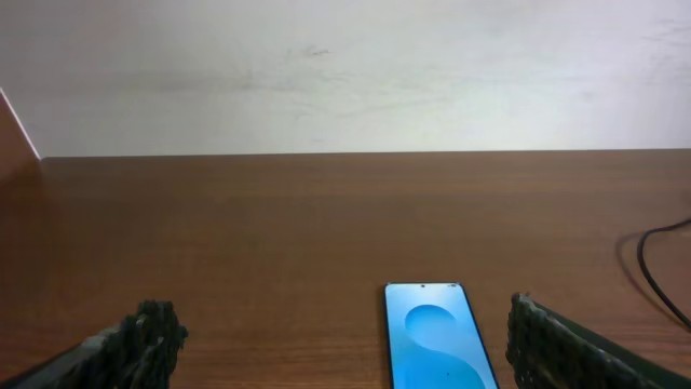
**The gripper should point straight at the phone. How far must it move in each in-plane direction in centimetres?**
7.1 cm to the right, 15.6 cm down

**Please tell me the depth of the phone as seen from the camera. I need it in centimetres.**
26.3 cm

